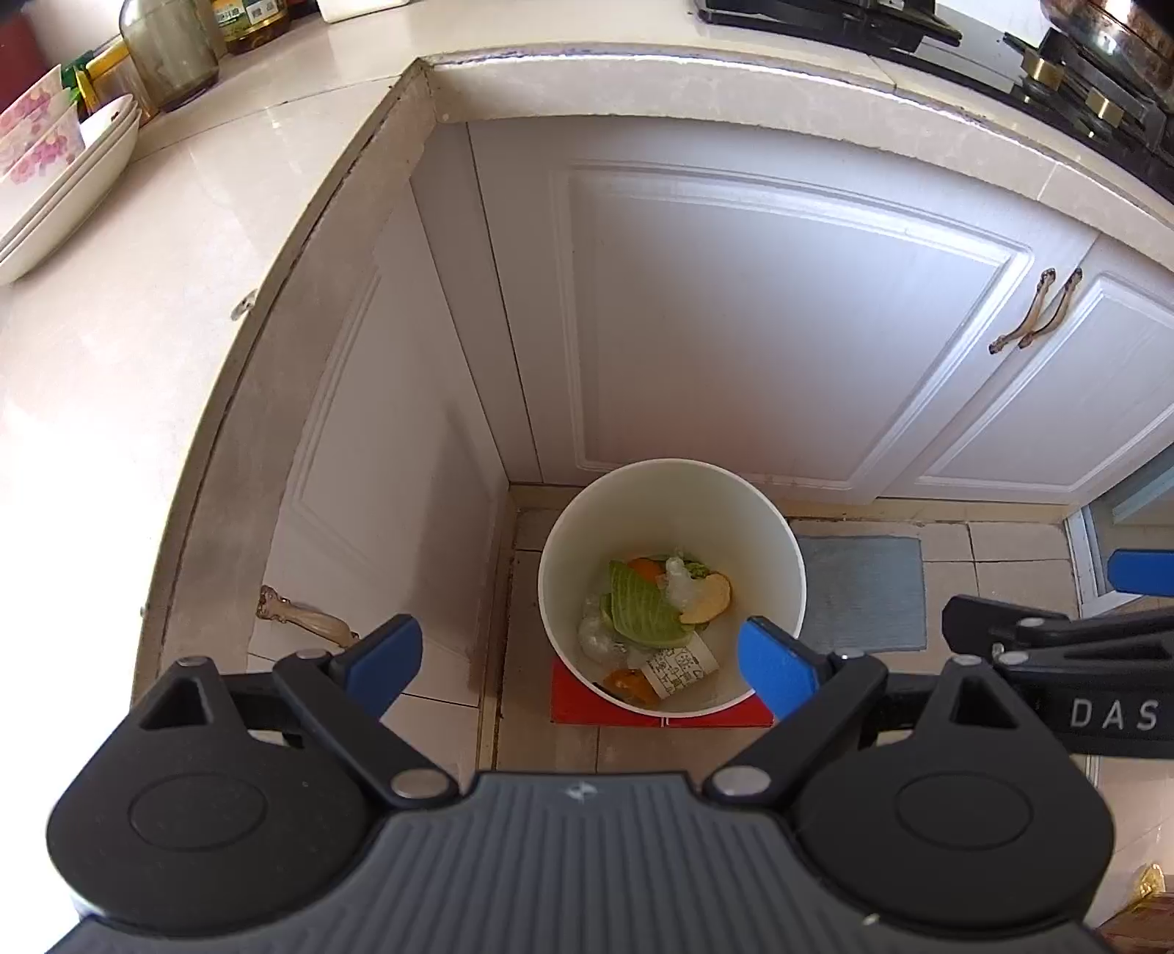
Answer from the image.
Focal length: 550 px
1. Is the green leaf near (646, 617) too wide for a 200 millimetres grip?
no
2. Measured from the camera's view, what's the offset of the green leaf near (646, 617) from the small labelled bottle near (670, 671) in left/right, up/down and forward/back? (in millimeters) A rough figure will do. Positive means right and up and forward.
(-28, +62, +32)
